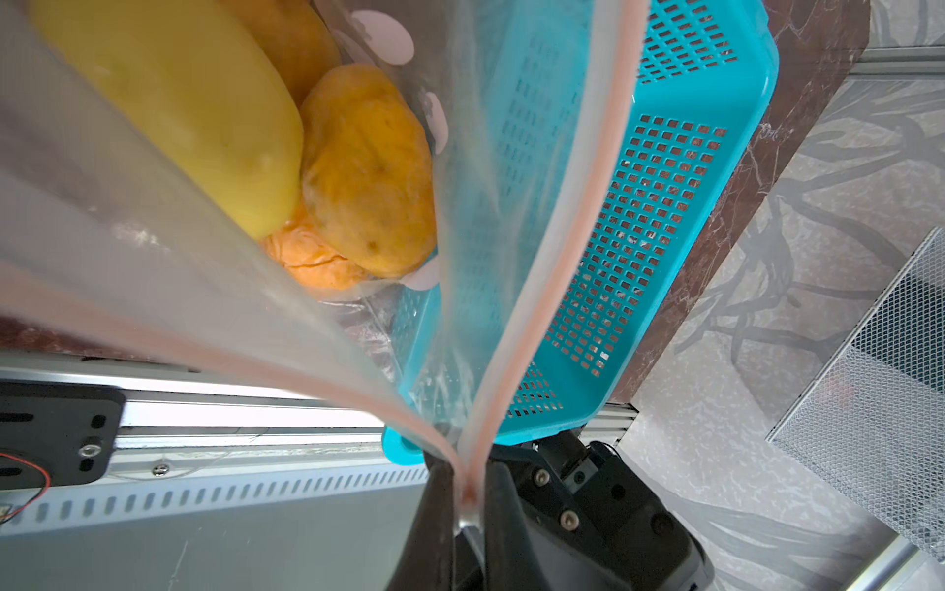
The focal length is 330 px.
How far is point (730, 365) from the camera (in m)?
0.649
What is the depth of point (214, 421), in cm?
26.3
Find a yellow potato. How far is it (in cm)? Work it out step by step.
Position in the image: (365, 154)
Edges: (302, 175), (431, 167)
Apparent size = √((431 - 302)² + (175 - 167)²) = 129 px
Physical size ≈ 5.7 cm
Distance from the camera = focal length × physical size / apparent size = 330 × 5.7 / 129 = 14.6 cm
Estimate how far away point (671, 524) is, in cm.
12.2
